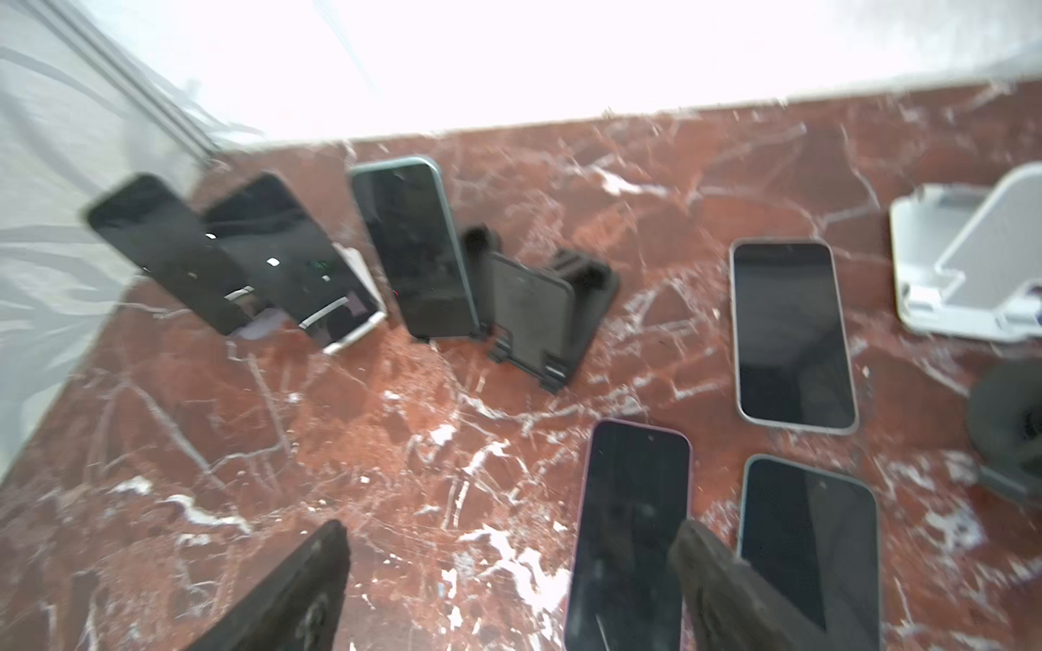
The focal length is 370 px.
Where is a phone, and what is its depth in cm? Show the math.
Location: (787, 313)
Opposite edges: (785, 240), (798, 427)
Apparent span = √((798 − 785)² + (427 − 240)²) = 187 px
Actual span ≈ 14.6 cm
Depth = focal length × actual span / apparent span = 370 × 14.6 / 187 = 28.9 cm
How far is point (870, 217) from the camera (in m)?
0.308
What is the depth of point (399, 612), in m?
0.271
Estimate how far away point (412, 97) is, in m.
0.516
